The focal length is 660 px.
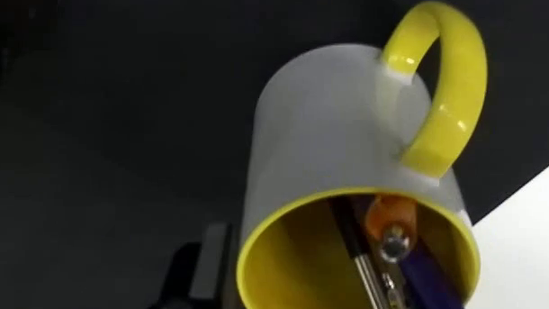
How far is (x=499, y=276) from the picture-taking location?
1.181 ft

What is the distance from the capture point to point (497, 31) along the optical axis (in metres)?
0.270

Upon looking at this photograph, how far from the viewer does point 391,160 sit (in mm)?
207

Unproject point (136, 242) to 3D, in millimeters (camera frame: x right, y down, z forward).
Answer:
(-75, 48, 356)

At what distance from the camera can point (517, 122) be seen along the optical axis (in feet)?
0.974

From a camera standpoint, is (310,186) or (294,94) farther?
(294,94)

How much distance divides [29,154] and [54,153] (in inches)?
0.50

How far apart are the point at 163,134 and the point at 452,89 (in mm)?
160

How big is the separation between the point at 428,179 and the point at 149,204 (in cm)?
17.7

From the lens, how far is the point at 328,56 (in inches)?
10.57

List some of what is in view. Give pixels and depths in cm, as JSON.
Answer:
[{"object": "white mug", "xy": [334, 106], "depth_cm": 23.3}]

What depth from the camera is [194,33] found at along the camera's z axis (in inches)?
11.00

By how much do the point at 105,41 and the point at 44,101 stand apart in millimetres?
46

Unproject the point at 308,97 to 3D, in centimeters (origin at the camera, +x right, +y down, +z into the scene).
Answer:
(1.3, -2.1, 24.5)

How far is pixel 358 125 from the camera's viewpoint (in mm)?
222

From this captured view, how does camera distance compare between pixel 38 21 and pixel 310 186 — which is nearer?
pixel 310 186

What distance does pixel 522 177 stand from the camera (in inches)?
12.45

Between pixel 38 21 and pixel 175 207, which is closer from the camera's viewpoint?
pixel 38 21
